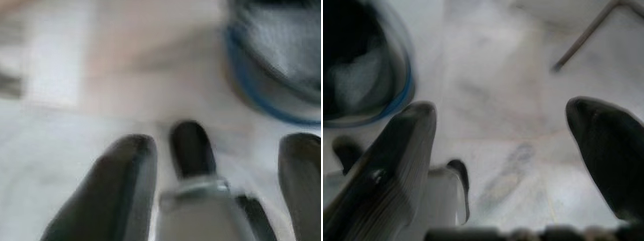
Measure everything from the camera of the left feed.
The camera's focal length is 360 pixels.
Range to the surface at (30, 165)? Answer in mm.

648 millimetres

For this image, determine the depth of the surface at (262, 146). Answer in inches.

24.2 inches

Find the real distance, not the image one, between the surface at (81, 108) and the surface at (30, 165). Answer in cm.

13.5 centimetres

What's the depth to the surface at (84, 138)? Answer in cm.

64.5 centimetres

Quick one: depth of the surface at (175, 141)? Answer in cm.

60.8 centimetres

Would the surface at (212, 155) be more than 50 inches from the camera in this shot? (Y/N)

N

